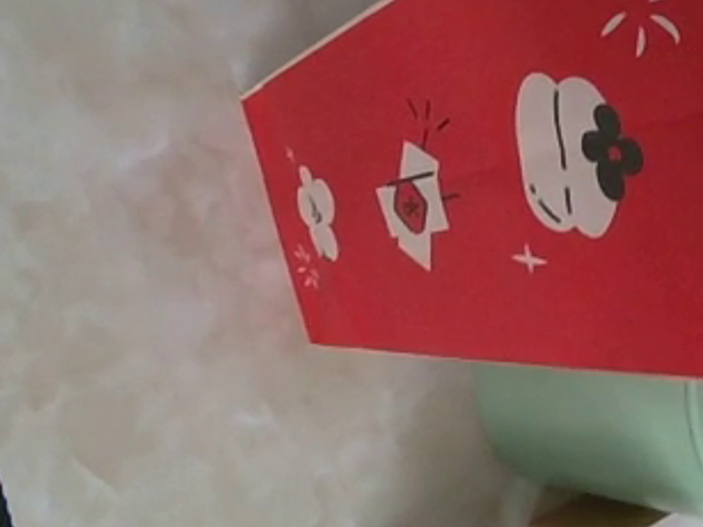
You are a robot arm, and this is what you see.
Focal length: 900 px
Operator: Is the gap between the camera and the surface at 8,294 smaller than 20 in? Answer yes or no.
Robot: yes
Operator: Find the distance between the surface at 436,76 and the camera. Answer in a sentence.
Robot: From the look of it, the surface at 436,76 is 9.6 in from the camera.
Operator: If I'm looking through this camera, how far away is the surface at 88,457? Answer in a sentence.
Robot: The distance from the camera to the surface at 88,457 is 13.8 in.
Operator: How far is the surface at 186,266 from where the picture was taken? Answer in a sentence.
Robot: The range from the camera to the surface at 186,266 is 14.6 in.
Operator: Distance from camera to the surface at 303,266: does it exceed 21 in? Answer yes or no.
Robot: no
